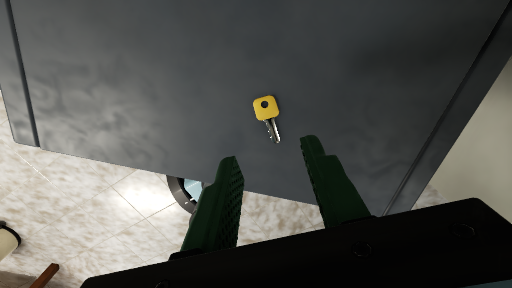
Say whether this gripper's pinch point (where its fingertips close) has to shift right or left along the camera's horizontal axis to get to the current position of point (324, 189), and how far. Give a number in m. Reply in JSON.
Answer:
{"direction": "right", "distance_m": 0.018}

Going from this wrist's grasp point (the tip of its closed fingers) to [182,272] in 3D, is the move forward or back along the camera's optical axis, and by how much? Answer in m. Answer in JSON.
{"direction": "back", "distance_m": 0.088}

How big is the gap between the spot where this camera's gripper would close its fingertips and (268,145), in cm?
9.9

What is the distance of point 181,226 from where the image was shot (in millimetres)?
1733

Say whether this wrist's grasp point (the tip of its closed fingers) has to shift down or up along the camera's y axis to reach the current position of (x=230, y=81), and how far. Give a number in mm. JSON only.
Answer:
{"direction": "up", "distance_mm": 69}

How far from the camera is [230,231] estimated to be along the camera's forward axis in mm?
106

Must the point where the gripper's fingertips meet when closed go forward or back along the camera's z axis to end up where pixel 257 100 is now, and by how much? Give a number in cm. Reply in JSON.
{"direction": "forward", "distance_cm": 7.6}

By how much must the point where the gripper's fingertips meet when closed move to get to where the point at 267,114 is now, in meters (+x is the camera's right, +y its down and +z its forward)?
(0.002, -0.039, 0.082)

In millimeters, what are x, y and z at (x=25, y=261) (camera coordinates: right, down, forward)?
(-1908, 973, 1978)

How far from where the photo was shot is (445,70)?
8.33 inches

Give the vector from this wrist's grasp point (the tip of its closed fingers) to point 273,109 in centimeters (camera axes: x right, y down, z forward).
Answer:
(0.8, -4.3, 7.9)

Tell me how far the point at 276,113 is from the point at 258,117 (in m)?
0.018

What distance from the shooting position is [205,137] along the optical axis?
0.820ft

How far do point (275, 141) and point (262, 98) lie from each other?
0.047 metres

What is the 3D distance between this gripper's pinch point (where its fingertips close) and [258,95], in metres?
0.095

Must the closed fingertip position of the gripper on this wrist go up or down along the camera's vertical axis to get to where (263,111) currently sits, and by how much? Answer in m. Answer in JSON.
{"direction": "up", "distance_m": 0.042}

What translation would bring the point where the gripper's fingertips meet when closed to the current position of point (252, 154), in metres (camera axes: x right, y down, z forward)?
(-0.013, 0.001, 0.104)

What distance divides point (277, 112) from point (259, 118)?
0.061ft

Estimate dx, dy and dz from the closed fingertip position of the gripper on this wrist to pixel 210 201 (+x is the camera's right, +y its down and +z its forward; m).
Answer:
(-0.031, 0.017, -0.040)

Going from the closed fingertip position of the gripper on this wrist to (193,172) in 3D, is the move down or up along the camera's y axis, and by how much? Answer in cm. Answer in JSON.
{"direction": "down", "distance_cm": 2.2}
